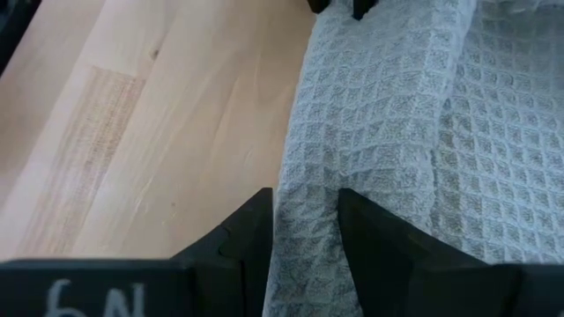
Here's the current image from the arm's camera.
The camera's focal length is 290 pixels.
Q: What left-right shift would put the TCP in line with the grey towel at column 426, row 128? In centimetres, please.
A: 4.0 centimeters to the right.
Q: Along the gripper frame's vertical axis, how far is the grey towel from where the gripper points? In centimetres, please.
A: 3.1 centimeters up.
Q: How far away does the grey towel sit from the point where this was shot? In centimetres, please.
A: 10.0 centimeters.
